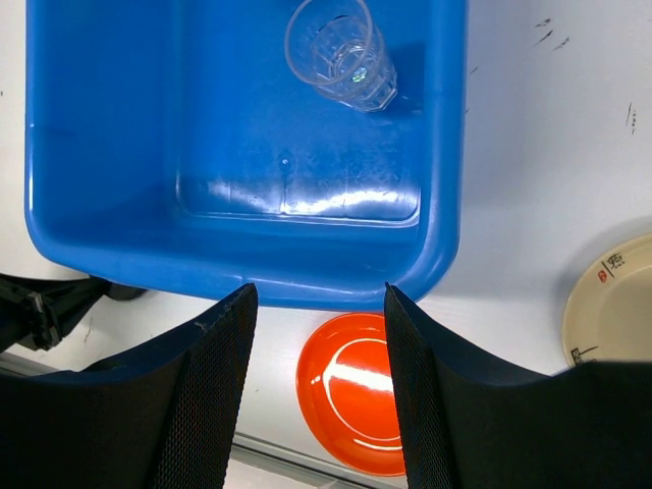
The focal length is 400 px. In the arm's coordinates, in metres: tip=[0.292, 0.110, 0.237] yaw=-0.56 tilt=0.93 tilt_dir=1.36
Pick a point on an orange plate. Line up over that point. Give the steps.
Orange plate: pixel (344, 391)
Going straight down, the gripper lands at: (387, 273)
Error right in the picture: about -0.088 m
Error up in the picture: about -0.129 m
Picture right, in the arm's axes = (cos(yaw), sin(yaw)) = (cos(-0.56), sin(-0.56)) = (0.847, -0.531)
Picture up, in the arm's axes = (-sin(yaw), cos(yaw)) = (0.531, 0.847)
Move = error right * picture right + error up * picture up = -0.088 * (0.847, -0.531) + (-0.129) * (0.531, 0.847) = (-0.143, -0.063) m
Target = tip + move = (0.292, 0.110) + (-0.143, -0.063) = (0.149, 0.047) m
Distance to move = sqrt((-0.143)^2 + (-0.063)^2) = 0.156 m
Lined up before moving (within 0.02 m)? 0.156 >= 0.02, so no
